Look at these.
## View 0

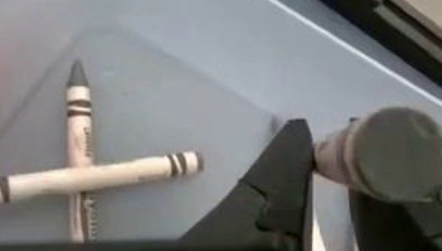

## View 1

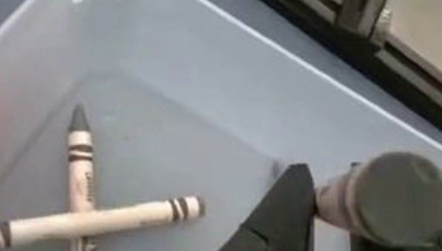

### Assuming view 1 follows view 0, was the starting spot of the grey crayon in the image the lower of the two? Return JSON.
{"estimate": "no"}

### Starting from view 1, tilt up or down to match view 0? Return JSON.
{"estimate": "down"}

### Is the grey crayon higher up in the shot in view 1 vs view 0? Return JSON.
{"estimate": "no"}

